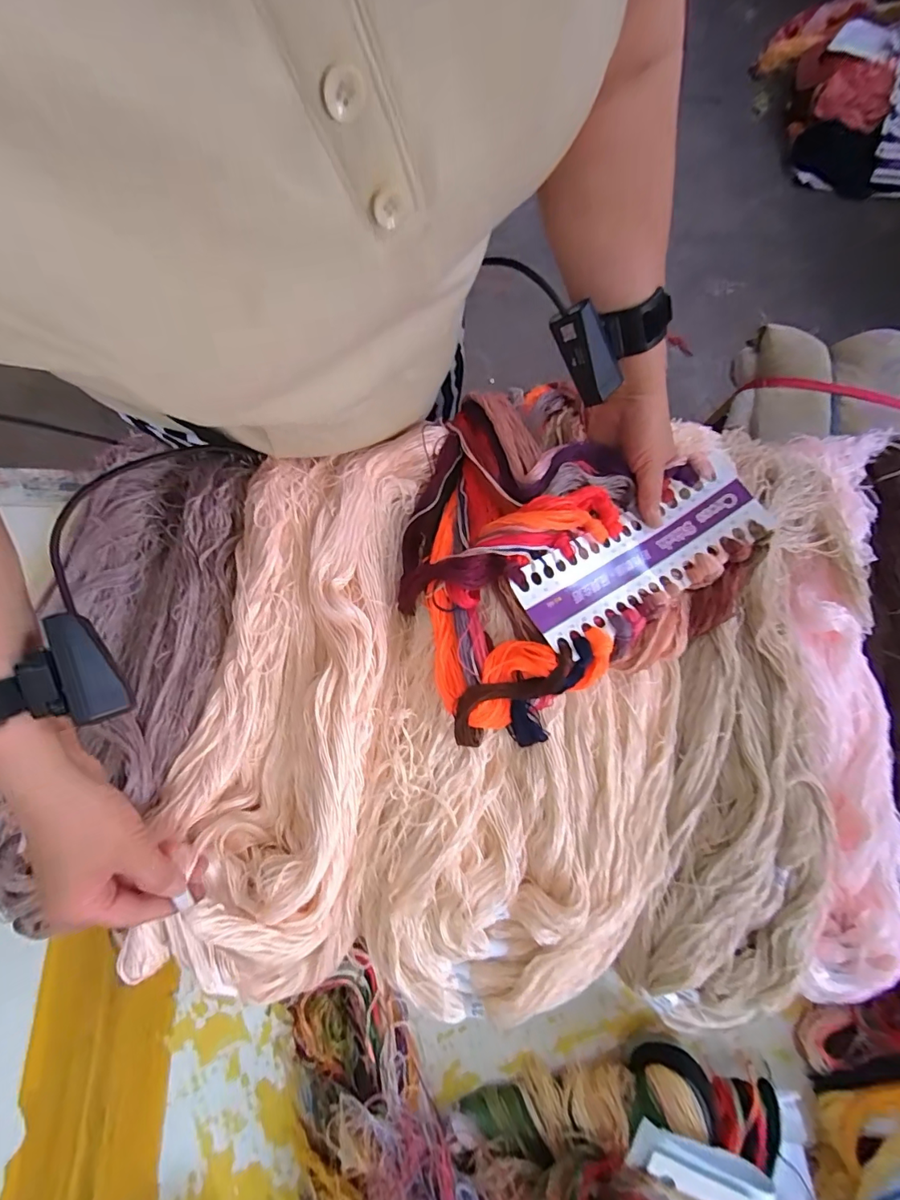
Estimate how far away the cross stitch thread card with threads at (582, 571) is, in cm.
42.4
